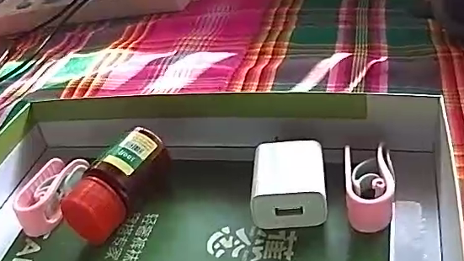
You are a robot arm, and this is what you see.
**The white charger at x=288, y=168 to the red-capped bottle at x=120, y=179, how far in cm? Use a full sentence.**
The distance from the white charger at x=288, y=168 to the red-capped bottle at x=120, y=179 is 7.8 cm.

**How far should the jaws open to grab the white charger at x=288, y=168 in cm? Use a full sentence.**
The estimated width of the white charger at x=288, y=168 is 3.1 cm.

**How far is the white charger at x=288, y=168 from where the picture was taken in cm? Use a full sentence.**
Along the camera's viewing axis, the white charger at x=288, y=168 is 23.2 cm out.

